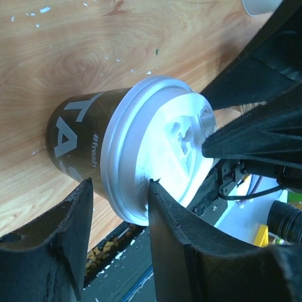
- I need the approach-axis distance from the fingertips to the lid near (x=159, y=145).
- 1.2 centimetres
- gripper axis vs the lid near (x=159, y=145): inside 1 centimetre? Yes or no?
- no
